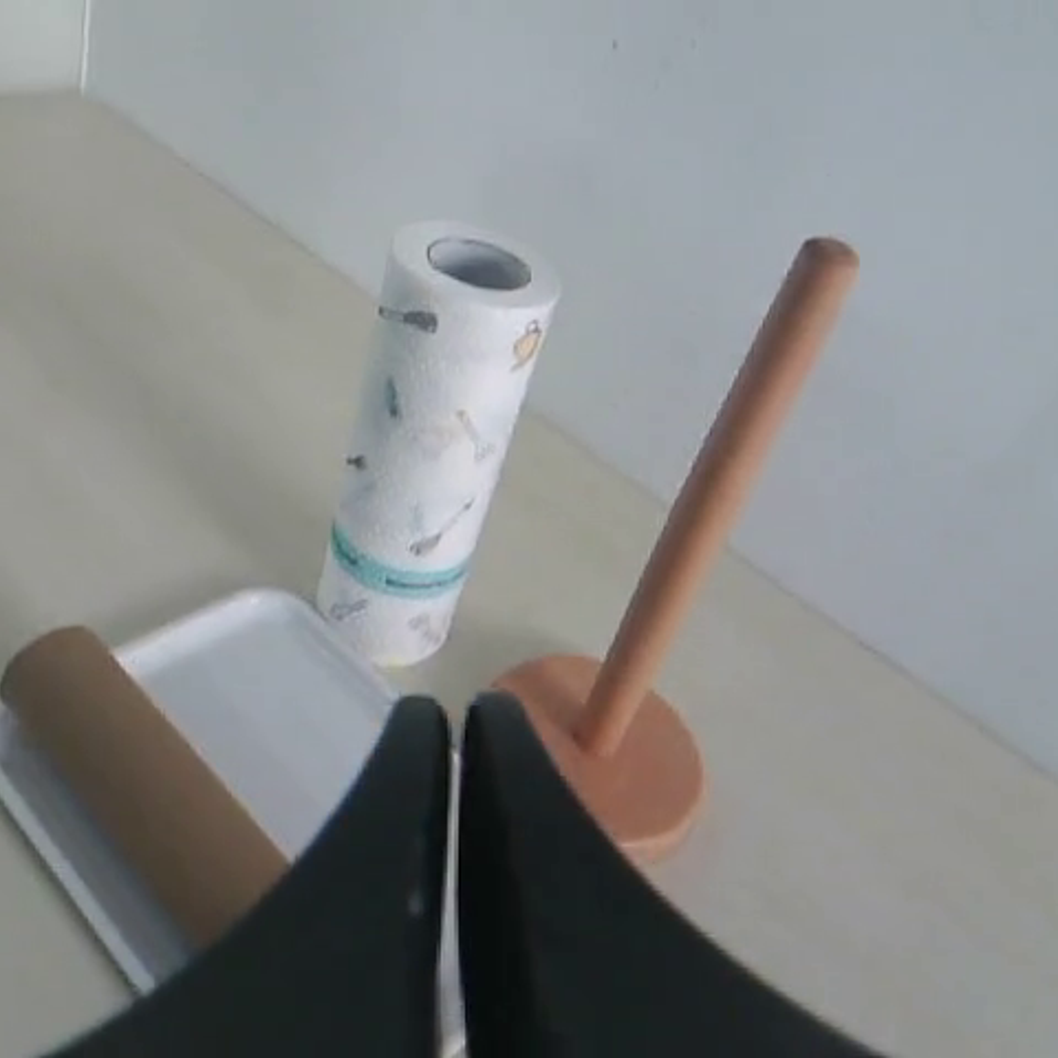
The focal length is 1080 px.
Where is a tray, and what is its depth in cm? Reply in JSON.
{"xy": [247, 673], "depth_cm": 60.2}
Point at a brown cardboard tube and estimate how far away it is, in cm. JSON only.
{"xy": [203, 858], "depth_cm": 44.4}
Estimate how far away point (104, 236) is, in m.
0.936
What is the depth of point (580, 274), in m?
0.819
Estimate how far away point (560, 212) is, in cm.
81.1
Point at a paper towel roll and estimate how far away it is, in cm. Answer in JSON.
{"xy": [468, 296], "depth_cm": 48.6}
